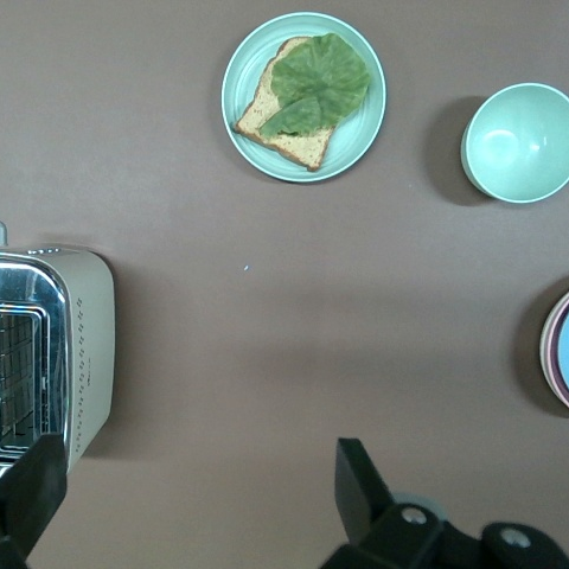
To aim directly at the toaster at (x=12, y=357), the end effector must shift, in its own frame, down.
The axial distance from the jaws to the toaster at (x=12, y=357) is 304 mm.
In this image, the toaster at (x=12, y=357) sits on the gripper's left.
